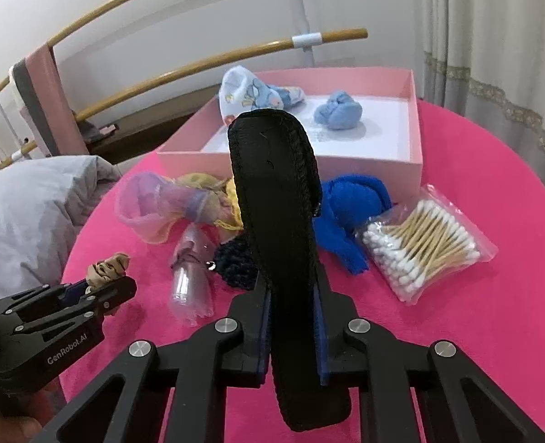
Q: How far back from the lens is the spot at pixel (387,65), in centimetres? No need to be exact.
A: Approximately 143 centimetres.
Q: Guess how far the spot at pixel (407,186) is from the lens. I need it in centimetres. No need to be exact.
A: Approximately 22 centimetres.
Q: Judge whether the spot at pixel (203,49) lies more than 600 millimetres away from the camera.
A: Yes.
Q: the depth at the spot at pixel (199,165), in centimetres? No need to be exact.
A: Approximately 29 centimetres.
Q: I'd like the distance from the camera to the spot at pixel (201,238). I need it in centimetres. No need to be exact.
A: Approximately 23 centimetres.
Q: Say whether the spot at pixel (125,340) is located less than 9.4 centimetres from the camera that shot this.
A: No.
